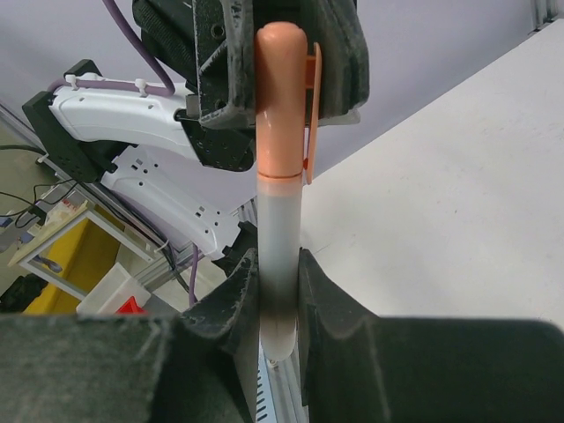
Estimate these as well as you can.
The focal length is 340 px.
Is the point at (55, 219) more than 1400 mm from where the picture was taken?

yes

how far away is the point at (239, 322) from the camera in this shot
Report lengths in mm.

73 mm

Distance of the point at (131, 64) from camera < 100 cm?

yes

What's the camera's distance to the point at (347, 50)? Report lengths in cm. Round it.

9 cm

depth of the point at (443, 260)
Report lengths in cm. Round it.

47 cm

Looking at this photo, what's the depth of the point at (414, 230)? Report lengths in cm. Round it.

53 cm

